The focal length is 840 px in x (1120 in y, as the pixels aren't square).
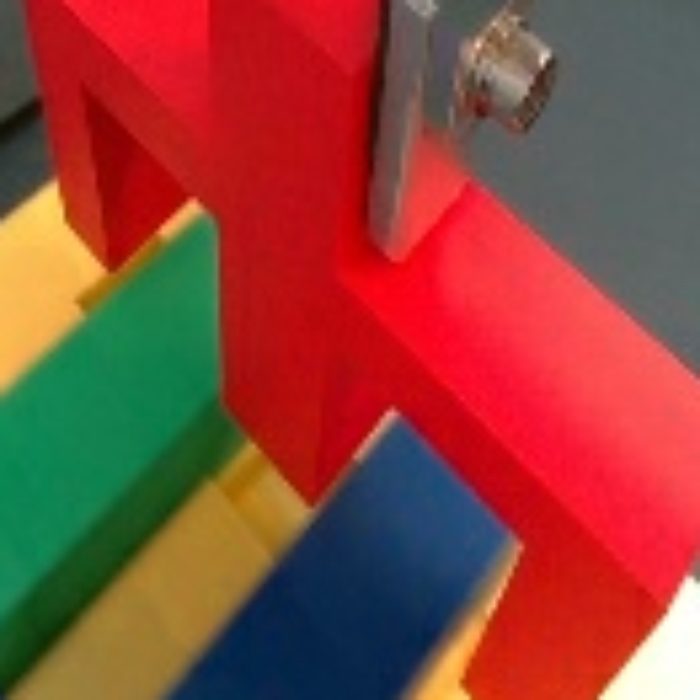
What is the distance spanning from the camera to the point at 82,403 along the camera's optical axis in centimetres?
20.7

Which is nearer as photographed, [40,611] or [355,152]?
[355,152]

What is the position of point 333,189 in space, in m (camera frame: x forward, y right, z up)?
(0.129, -0.003, 0.019)

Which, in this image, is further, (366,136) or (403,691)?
(403,691)

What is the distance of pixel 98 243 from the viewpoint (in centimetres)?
21.0

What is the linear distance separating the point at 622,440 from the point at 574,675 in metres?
0.034

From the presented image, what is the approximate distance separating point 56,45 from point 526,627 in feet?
0.428

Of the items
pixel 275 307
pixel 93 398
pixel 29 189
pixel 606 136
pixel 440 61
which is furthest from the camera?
pixel 606 136

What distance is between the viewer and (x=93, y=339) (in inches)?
8.49

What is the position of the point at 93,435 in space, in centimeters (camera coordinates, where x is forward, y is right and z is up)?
(20.4, -6.4, -1.6)

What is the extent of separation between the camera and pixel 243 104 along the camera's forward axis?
0.446 ft

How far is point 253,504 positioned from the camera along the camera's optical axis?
0.257 meters

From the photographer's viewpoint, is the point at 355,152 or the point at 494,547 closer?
the point at 355,152

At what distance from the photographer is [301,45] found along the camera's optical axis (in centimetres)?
11.9

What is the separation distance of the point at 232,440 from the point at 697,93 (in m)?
0.293

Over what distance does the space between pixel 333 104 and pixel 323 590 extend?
0.100m

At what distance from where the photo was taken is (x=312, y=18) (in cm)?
11.9

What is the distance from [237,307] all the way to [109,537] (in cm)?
6.6

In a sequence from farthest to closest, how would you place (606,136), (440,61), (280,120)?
(606,136) > (280,120) > (440,61)

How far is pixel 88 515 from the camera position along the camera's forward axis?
0.195 meters

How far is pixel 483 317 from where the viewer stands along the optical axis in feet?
0.460

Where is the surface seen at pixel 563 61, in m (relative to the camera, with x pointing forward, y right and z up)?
(0.416, 0.104, 0.107)
